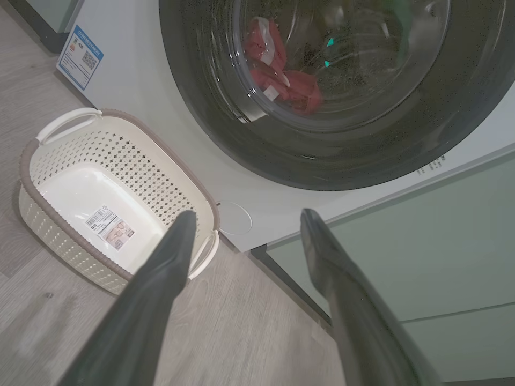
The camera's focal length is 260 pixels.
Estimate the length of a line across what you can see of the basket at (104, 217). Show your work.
True size ≈ 26.6 cm
Edge pixels: (63, 259), (170, 151)
Apparent size = √((170 − 63)² + (259 − 151)²) = 152 px
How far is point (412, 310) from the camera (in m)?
0.746
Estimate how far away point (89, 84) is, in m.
0.560
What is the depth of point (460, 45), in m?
0.339
